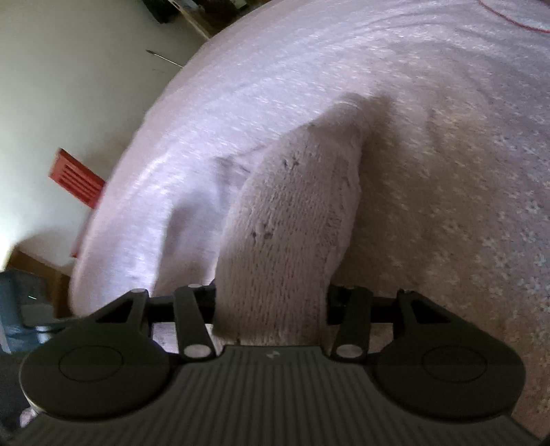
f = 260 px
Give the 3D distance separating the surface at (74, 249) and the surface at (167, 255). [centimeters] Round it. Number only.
150
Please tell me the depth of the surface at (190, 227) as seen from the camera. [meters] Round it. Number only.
0.26
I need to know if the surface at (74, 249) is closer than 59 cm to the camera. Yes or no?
No
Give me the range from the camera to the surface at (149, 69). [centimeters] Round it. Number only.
201
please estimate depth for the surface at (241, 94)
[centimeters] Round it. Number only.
48
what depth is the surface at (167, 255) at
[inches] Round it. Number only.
10
